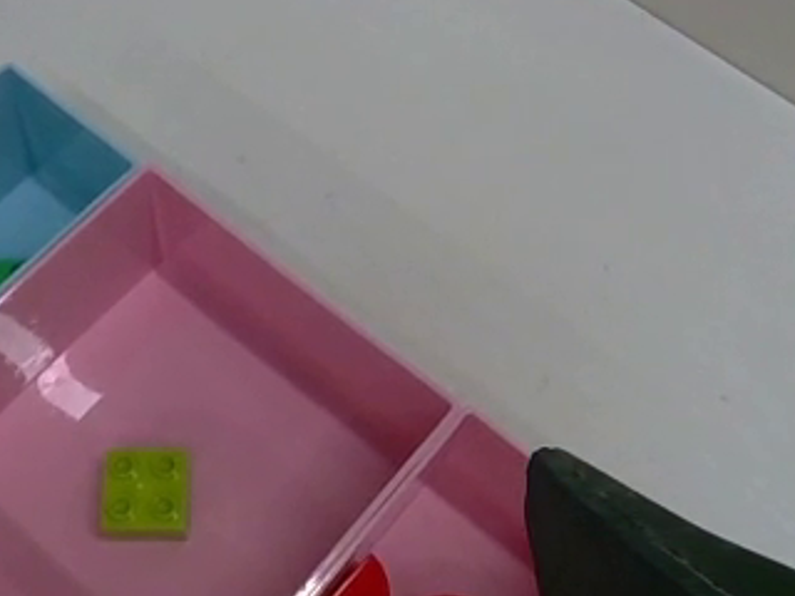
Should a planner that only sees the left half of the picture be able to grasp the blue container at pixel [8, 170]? yes
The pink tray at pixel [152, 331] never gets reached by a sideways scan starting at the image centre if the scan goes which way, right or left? right
